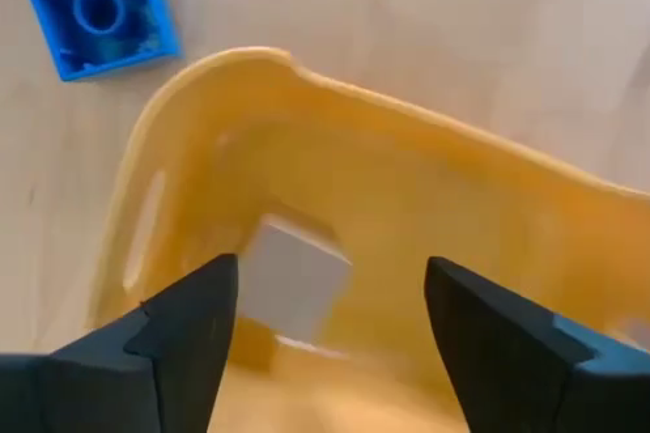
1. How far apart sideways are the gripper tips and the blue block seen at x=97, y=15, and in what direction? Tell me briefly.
Should be 7.0 centimeters to the left.
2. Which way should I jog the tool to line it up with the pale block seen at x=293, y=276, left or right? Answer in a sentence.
For the pale block seen at x=293, y=276, it's left.
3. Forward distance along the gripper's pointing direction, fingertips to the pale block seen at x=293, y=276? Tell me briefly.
Still 2.2 centimeters.
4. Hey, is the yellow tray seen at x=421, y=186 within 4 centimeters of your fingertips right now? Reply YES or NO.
NO
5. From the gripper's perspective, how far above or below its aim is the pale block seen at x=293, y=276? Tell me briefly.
Roughly 1.3 centimeters down.
